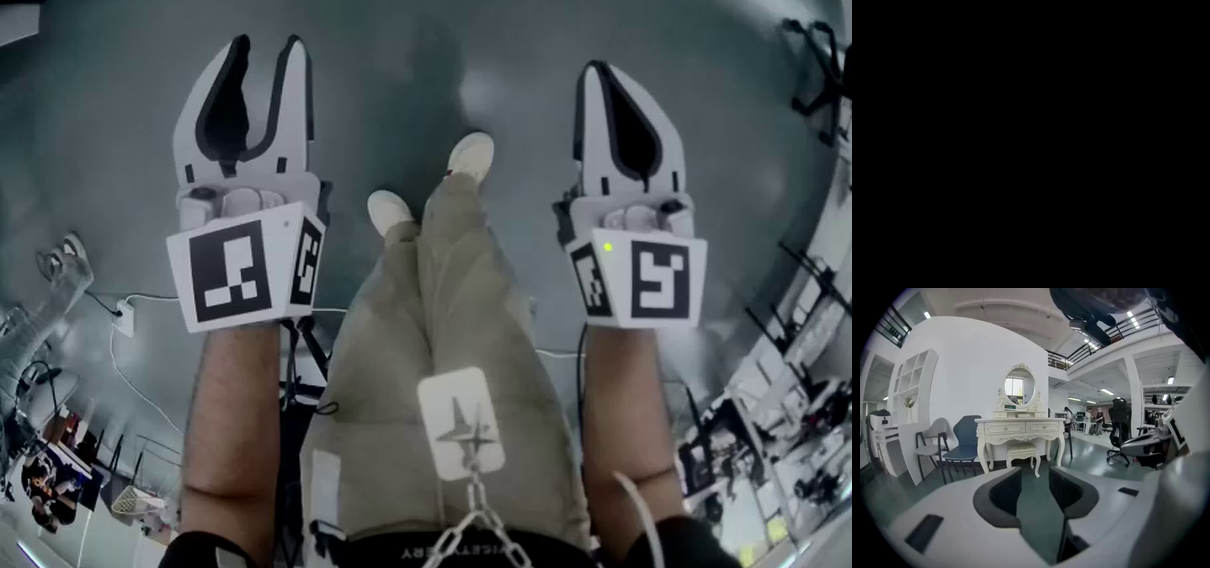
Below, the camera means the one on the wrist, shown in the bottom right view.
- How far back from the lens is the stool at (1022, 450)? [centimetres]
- 78.7 centimetres
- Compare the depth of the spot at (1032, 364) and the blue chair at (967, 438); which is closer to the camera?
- the blue chair at (967, 438)
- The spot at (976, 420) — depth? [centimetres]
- 58.5 centimetres
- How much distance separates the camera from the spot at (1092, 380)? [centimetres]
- 262.2 centimetres
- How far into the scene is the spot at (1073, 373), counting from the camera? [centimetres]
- 240.8 centimetres
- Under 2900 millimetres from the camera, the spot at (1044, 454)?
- yes
